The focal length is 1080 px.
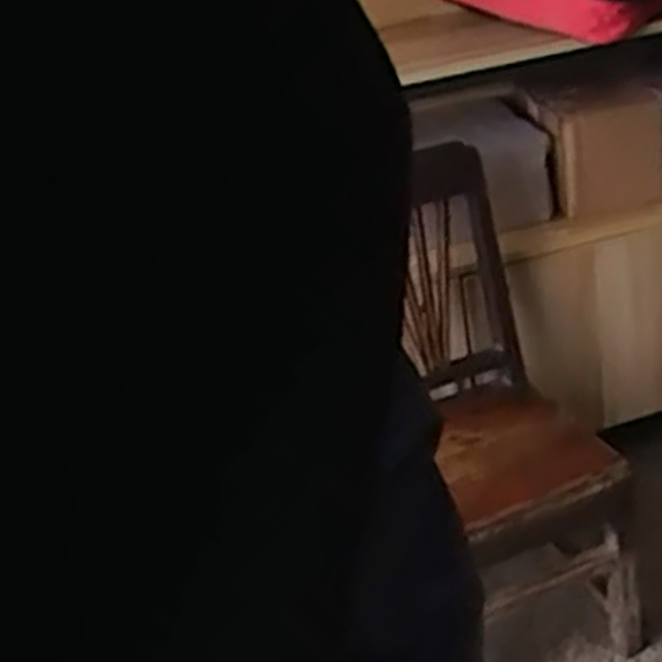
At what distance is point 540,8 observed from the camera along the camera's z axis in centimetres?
163.7

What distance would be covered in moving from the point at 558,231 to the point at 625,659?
2.120ft

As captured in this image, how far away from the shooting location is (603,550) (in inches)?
56.44

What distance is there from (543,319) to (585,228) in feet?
0.65

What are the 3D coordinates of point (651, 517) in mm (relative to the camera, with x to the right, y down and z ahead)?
(533, 310, 1785)

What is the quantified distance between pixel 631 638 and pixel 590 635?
6.2cm

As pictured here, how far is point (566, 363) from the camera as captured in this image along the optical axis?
181.5 centimetres

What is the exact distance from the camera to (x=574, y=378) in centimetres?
178.8

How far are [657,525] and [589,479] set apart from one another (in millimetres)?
460

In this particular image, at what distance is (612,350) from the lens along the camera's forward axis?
1.88 metres

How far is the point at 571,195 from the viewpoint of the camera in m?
1.73

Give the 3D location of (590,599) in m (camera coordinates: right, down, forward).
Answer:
(0.376, 0.387, 1.563)

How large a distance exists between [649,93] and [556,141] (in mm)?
164

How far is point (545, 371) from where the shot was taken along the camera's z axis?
1794 millimetres

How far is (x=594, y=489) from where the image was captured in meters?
1.38

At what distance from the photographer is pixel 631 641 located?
1522 millimetres

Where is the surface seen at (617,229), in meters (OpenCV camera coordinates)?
(0.468, -0.165, 1.733)
